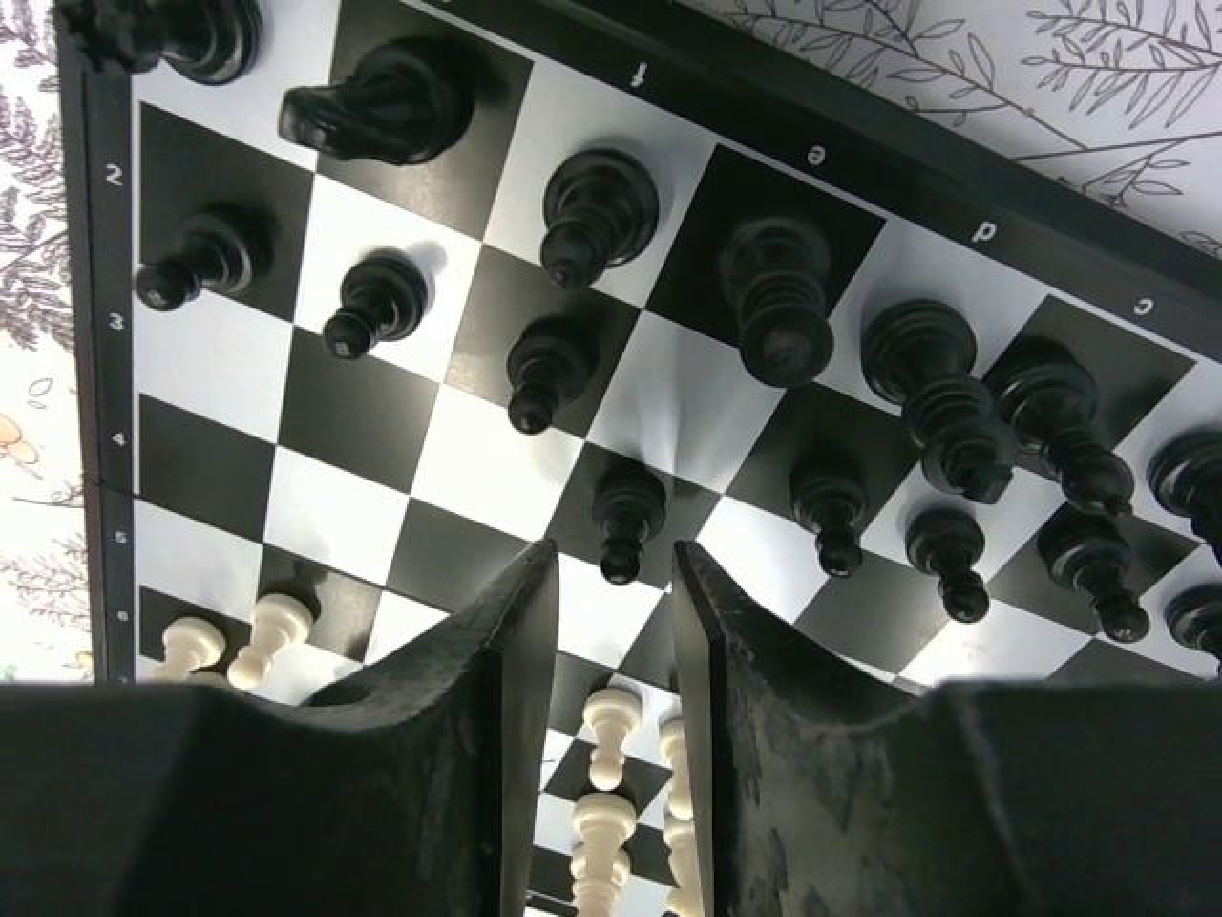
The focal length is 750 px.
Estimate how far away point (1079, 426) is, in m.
0.120
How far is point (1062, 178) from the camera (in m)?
0.131
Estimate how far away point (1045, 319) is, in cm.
13.1
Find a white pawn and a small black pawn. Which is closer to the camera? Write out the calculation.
White pawn: pixel (613, 707), depth ≈ 19.5 cm
Small black pawn: pixel (944, 539), depth ≈ 15.2 cm
Comparison: 15.2 < 19.5
Answer: small black pawn
